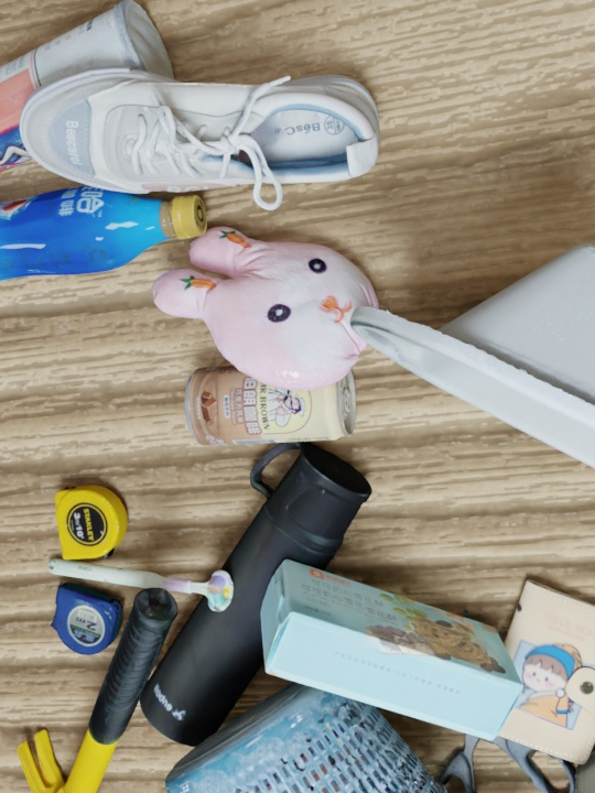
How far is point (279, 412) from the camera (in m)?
0.705
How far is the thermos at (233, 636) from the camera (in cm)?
76.8
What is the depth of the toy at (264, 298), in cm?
70.7
